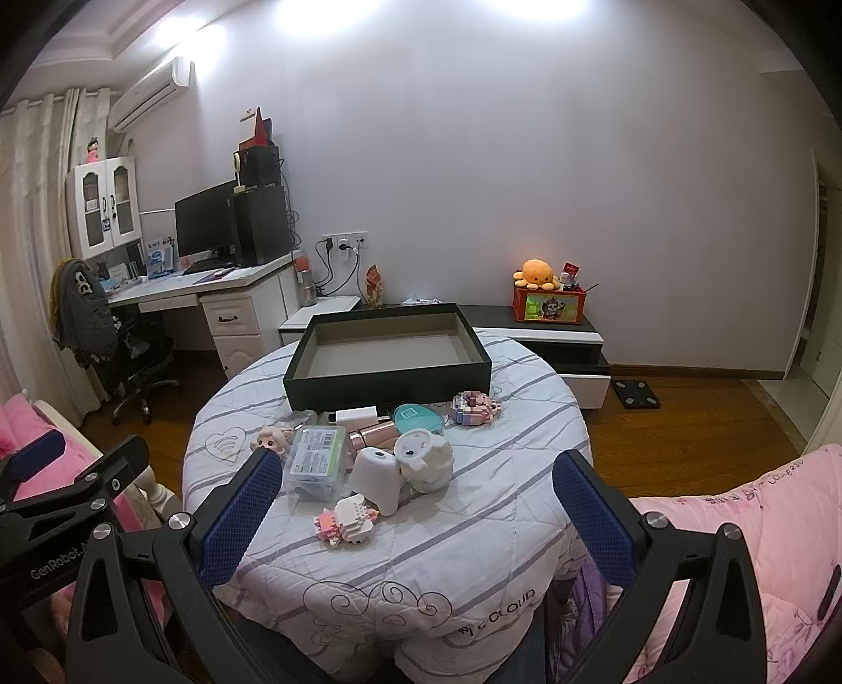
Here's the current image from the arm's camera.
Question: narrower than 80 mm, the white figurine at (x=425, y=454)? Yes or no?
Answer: yes

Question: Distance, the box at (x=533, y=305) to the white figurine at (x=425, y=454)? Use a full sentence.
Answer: Taking depth into account, the box at (x=533, y=305) and the white figurine at (x=425, y=454) are 1270 mm apart.

